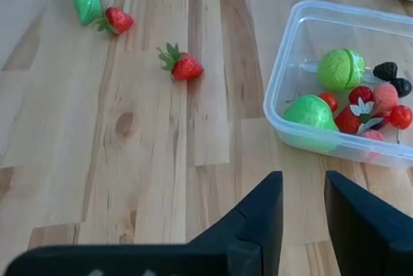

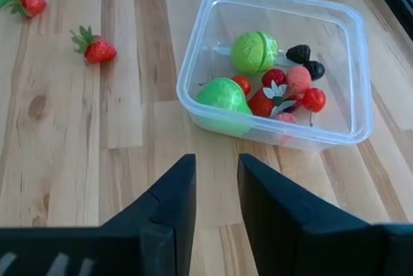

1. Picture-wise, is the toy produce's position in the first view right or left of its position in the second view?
Right.
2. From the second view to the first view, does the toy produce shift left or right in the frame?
Right.
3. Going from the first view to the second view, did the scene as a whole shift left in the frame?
Yes.
